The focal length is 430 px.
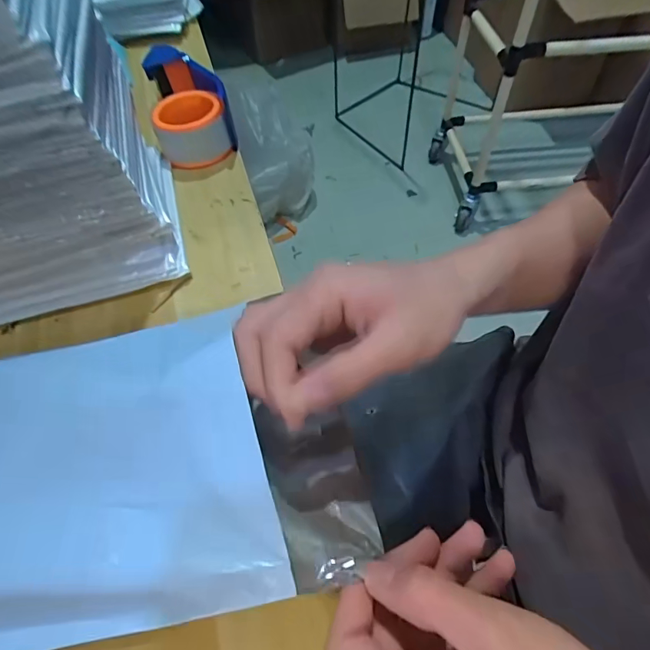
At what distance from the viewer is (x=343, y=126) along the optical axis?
1.90 metres

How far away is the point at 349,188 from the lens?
62.39 inches

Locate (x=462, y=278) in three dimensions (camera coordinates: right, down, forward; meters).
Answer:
(0.078, -0.027, 0.245)

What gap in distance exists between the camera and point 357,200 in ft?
5.16

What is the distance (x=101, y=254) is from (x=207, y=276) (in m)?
0.09

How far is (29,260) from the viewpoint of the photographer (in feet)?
1.11

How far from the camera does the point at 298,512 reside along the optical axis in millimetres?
228

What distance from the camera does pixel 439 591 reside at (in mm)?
176

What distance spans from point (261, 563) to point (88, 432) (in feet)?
0.35

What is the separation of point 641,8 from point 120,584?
6.907 feet

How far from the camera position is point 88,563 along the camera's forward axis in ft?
0.65

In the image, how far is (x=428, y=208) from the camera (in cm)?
161.9

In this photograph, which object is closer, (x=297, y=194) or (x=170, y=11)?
(x=170, y=11)

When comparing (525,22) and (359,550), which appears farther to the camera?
(525,22)

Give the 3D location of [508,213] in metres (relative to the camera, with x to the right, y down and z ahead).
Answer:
(0.632, -0.383, 1.481)

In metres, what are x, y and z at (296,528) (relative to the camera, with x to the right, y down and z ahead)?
(-0.014, 0.105, 0.221)

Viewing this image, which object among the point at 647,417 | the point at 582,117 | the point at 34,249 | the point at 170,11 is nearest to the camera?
the point at 647,417

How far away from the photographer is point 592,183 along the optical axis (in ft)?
1.16

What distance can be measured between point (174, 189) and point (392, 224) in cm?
129.7

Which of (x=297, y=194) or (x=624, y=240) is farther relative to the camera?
(x=297, y=194)

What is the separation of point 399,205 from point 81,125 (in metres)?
1.42

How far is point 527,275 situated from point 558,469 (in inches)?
5.64

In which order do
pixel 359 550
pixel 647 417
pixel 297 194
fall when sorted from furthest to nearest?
pixel 297 194
pixel 647 417
pixel 359 550
